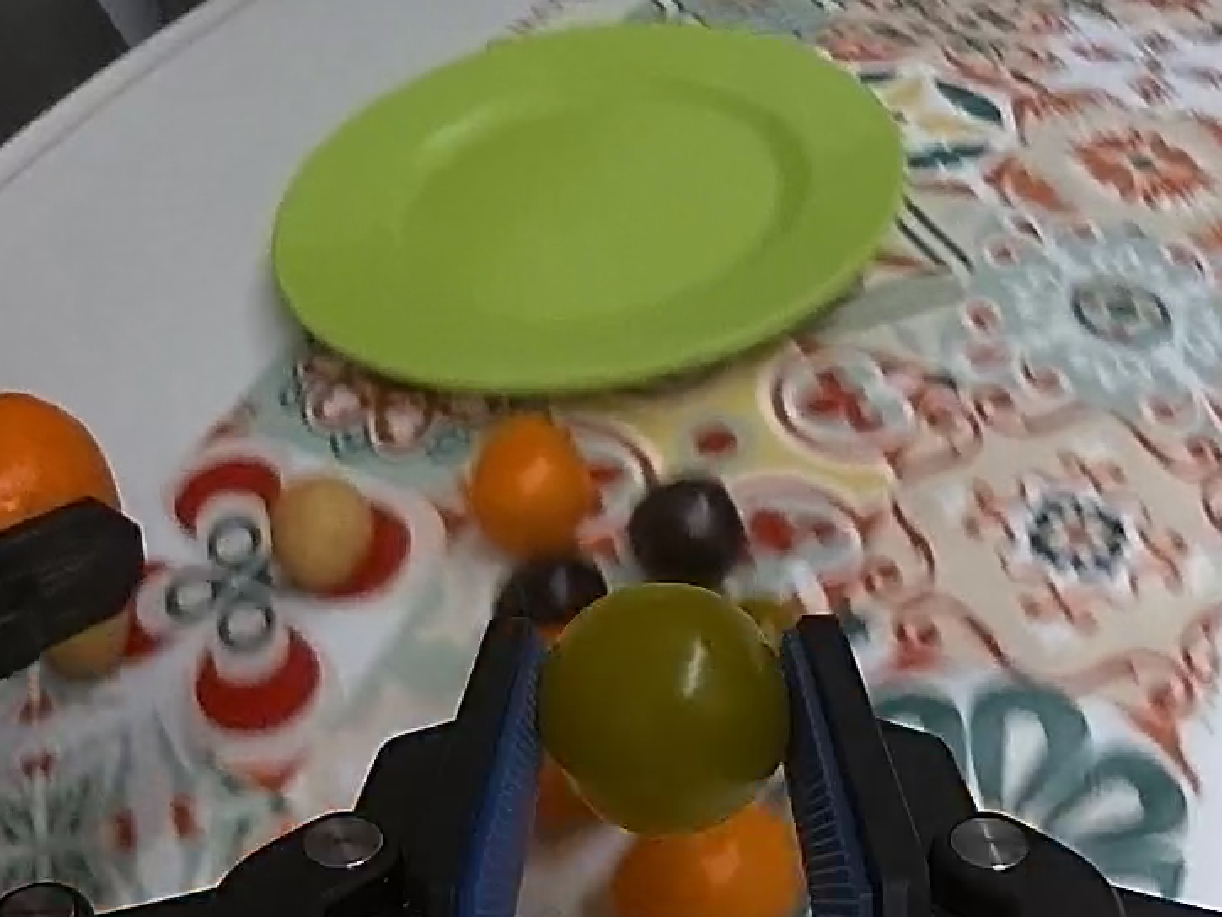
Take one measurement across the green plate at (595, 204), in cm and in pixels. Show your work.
Actual size ~ 21.6 cm
Edges: (274, 248), (903, 169)
Size in pixels = sqrt((903 - 274)**2 + (248 - 169)**2) = 634 px
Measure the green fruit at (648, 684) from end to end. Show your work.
Actual size ~ 2.9 cm
Edges: (586, 607), (744, 804)
Size in pixels = sqrt((744 - 586)**2 + (804 - 607)**2) = 253 px
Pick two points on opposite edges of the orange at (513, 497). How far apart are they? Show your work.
Actual size ~ 3.1 cm
Edges: (472, 518), (584, 462)
Size in pixels = sqrt((584 - 472)**2 + (518 - 462)**2) = 125 px
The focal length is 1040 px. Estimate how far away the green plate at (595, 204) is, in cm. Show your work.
Distance from the camera = focal length * actual size / size in pixels = 1040 * 21.6 / 634 = 35.4 cm
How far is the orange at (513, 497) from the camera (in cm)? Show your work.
Distance from the camera = focal length * actual size / size in pixels = 1040 * 3.1 / 125 = 25.8 cm
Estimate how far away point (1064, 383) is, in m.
0.29
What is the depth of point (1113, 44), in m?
0.44
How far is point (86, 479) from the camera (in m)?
0.14
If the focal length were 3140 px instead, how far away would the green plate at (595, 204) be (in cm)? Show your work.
Distance from the camera = focal length * actual size / size in pixels = 3140 * 21.6 / 634 = 107.0 cm
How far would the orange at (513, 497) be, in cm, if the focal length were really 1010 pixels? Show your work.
Distance from the camera = focal length * actual size / size in pixels = 1010 * 3.1 / 125 = 25.0 cm
